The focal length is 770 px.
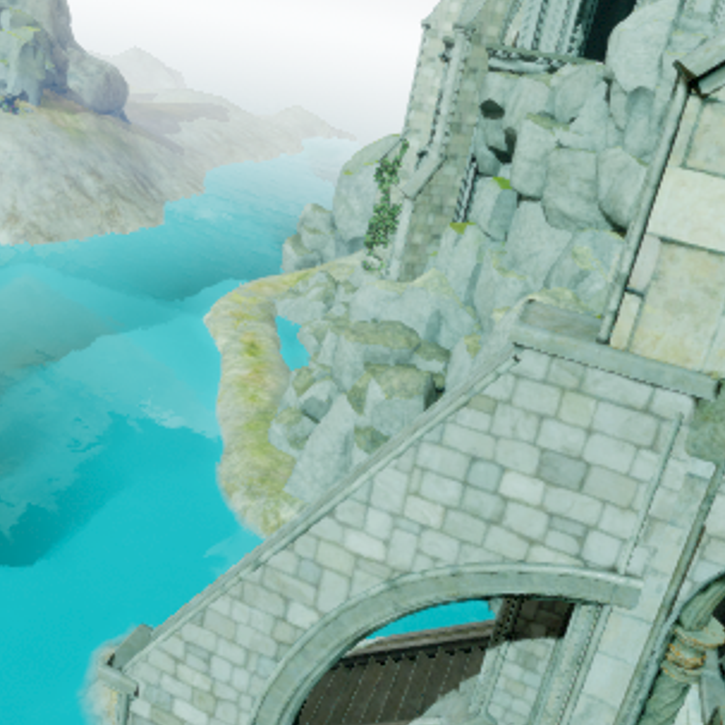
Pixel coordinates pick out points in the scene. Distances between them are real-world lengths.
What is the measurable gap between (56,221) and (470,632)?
128 feet

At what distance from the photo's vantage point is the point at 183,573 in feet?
72.5

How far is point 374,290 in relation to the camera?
101 ft

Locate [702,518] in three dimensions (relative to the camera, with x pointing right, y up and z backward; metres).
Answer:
(2.82, -1.27, -6.74)

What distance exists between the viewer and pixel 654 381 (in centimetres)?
645

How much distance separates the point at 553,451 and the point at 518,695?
735 cm

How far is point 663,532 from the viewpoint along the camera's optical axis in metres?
6.90

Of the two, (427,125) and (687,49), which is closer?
(687,49)

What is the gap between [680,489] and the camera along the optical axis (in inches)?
266

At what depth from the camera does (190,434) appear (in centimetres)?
2963

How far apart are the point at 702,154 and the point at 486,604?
19977mm

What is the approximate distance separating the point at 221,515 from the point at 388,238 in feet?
60.4

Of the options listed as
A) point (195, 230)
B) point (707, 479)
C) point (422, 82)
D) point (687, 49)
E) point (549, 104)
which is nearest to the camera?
point (707, 479)

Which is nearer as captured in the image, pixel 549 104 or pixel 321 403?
pixel 549 104

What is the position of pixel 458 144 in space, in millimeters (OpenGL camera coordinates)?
(3692, 8617, -29698)

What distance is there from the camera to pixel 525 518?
7.30 metres

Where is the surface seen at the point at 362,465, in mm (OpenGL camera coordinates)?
(-24, -1094, -8528)

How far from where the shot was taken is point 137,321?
43.9 meters

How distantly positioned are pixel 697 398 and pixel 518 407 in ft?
4.70

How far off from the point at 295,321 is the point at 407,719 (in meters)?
27.2

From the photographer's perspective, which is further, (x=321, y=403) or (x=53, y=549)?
(x=321, y=403)

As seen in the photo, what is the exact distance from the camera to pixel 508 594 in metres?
7.69

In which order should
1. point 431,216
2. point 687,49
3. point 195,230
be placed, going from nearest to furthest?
point 687,49 → point 431,216 → point 195,230
